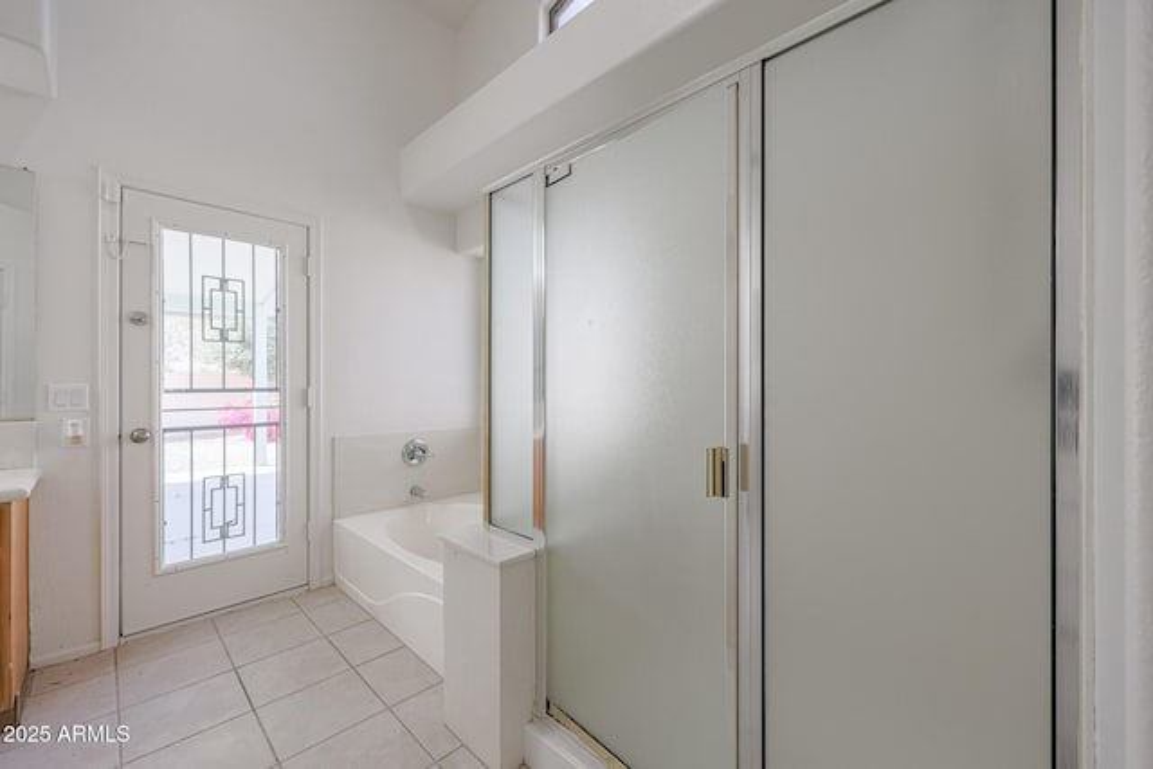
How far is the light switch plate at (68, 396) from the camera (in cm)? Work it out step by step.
Edges: (47, 397), (89, 397)
True size ~ 18.1 cm
Size in the image = 89 - 47 = 42 px
Focal length ~ 490 px
Distance = focal length * true size / size in the image = 490 * 18.1 / 42 = 211.2 cm
